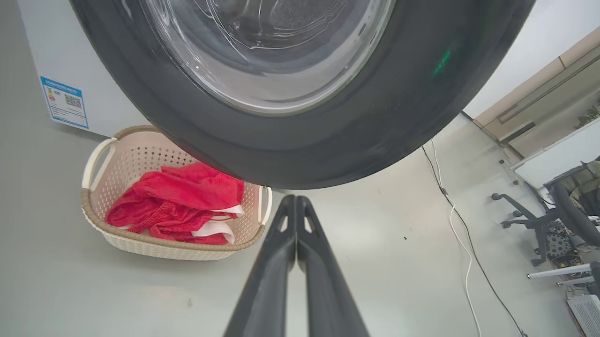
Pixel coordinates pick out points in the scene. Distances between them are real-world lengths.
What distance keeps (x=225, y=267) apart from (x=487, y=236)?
149.1 centimetres

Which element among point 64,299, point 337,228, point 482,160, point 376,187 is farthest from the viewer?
point 482,160

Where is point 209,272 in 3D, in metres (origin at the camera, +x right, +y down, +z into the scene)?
(-0.185, 0.186, 0.453)

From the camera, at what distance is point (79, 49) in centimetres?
34.9

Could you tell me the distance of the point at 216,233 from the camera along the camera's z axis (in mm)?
443

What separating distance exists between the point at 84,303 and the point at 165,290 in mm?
113

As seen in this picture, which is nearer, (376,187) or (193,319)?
(193,319)

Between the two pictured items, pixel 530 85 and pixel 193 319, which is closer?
pixel 193 319

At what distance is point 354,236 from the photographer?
71.7 cm

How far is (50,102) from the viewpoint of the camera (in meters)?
0.42

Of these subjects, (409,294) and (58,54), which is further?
(409,294)

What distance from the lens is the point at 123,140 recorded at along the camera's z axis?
39.6 centimetres

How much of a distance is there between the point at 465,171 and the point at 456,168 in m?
0.16

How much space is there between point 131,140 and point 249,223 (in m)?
0.27

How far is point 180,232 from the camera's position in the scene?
41.5 centimetres

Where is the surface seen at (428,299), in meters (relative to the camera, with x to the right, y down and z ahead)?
(0.417, 0.395, 0.741)

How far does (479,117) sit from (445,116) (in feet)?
12.58

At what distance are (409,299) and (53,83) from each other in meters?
1.00

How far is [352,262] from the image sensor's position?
2.144 ft

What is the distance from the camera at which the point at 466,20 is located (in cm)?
16.7

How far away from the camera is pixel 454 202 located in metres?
1.30

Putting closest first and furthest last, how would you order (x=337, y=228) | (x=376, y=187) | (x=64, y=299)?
(x=64, y=299) → (x=337, y=228) → (x=376, y=187)

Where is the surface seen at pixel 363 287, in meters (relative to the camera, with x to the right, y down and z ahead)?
(0.168, 0.296, 0.624)
